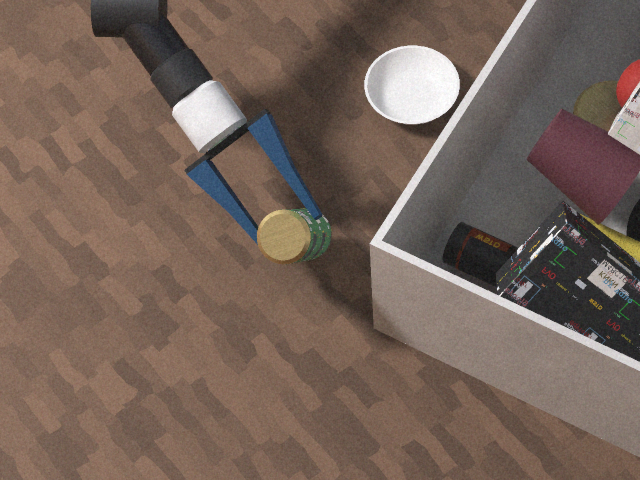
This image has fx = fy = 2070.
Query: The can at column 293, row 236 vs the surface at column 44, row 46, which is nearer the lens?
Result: The can at column 293, row 236
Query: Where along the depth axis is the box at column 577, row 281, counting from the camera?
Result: 196 centimeters
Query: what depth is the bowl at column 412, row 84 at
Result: 225 centimeters
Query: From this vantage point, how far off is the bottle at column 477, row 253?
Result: 209 centimeters
